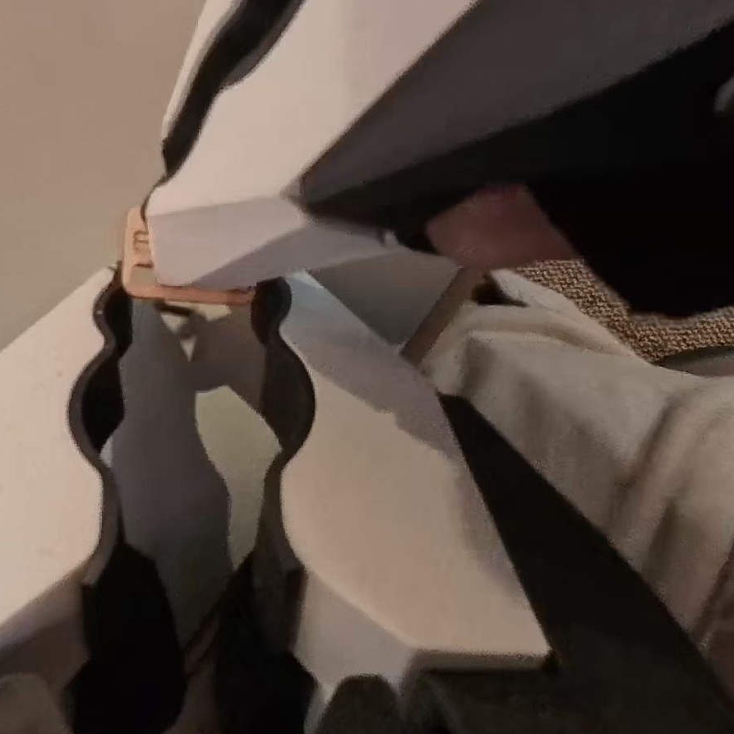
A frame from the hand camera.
> Point x=16, y=235 is how far from the camera?
Maybe 15.4 centimetres.
> Which is further into the scene, point x=143, y=226 or point x=699, y=195?
Point x=143, y=226 is more distant.
> Has point x=578, y=245 got more than 3.6 centimetres of space between it and the camera? Answer yes or no.
yes
> Hey, which is nearer the camera, point x=130, y=124 or point x=306, y=265?
Point x=306, y=265 is nearer the lens.
> How far back from the lens is point x=334, y=631?
Maybe 7.2 centimetres.
> Next, the distance between point x=306, y=265 and point x=578, y=245.
That's roughly 3.4 centimetres.
